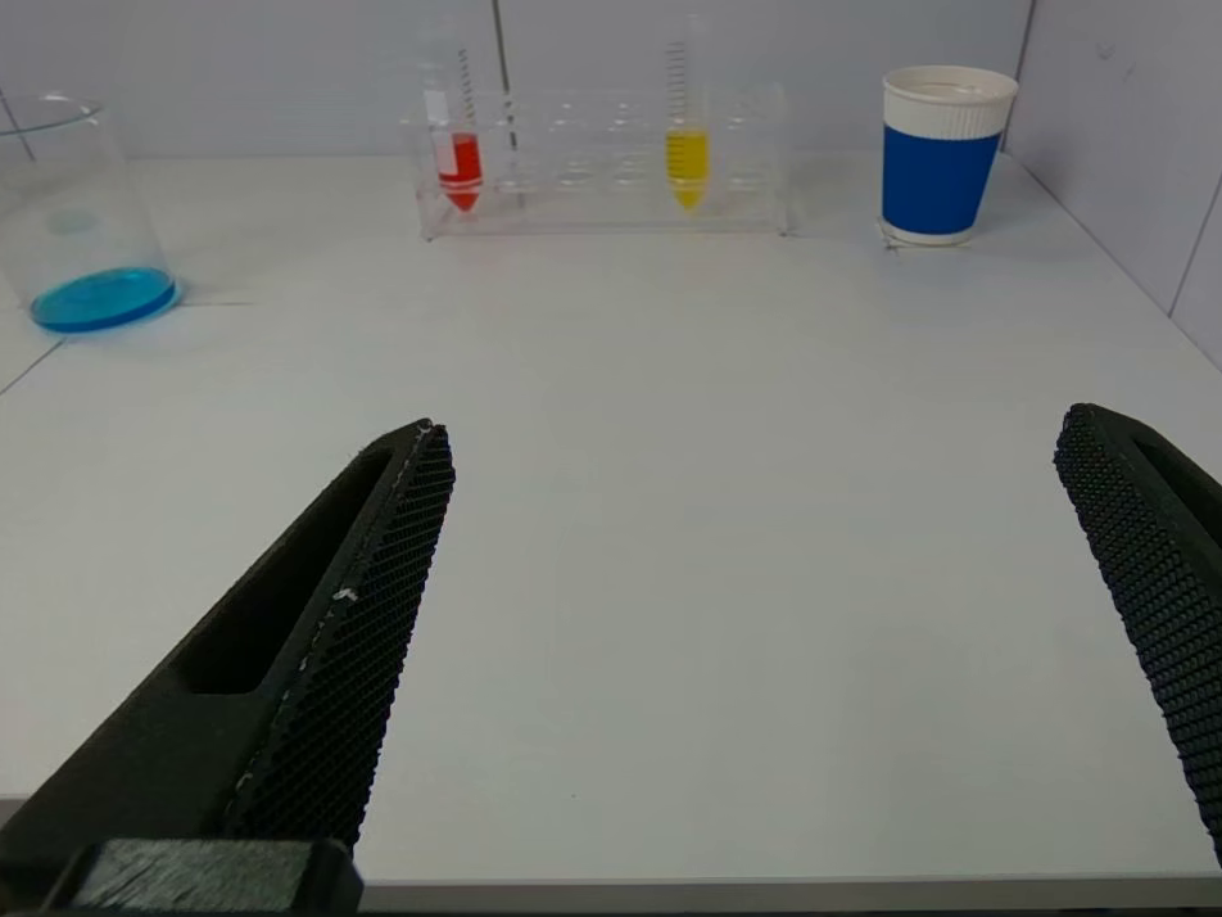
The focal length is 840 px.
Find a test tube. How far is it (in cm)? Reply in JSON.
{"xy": [687, 94], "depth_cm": 65.2}
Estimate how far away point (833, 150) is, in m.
0.67
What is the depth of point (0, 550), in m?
0.32
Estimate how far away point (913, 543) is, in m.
0.32
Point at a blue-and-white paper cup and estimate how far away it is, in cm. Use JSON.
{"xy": [944, 100], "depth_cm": 46.3}
